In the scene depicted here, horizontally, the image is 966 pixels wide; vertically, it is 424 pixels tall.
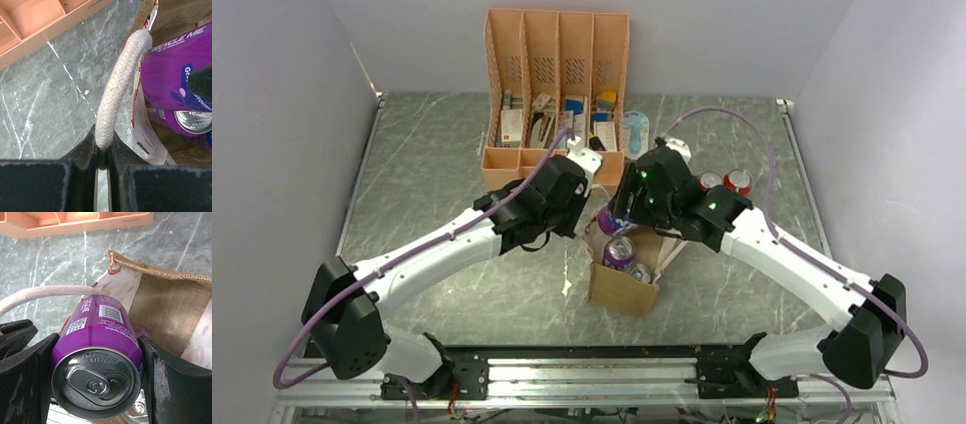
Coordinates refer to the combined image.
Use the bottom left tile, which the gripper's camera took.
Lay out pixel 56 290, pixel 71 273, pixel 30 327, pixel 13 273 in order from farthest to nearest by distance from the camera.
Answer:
1. pixel 13 273
2. pixel 71 273
3. pixel 30 327
4. pixel 56 290

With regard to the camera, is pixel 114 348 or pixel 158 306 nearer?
pixel 114 348

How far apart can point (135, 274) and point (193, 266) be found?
10.7 cm

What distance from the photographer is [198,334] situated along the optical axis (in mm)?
260

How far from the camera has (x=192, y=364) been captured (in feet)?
0.27

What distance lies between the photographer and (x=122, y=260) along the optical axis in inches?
7.09

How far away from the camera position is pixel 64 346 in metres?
0.11

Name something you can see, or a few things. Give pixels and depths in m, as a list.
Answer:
- burlap wall (165, 309): 0.298 m

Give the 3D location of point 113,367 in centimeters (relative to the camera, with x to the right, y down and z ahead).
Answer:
(0.5, 2.9, 10.4)

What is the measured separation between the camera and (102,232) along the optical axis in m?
0.33

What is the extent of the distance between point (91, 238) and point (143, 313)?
0.18 m

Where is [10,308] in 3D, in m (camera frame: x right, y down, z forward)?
(-0.077, -0.008, 0.139)

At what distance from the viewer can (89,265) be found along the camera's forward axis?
0.35 m

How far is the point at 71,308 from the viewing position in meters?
0.38

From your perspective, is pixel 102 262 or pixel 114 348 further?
pixel 102 262

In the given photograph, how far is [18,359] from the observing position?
0.09 m

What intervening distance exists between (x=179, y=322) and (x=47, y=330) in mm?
287

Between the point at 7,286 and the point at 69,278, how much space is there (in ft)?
0.62
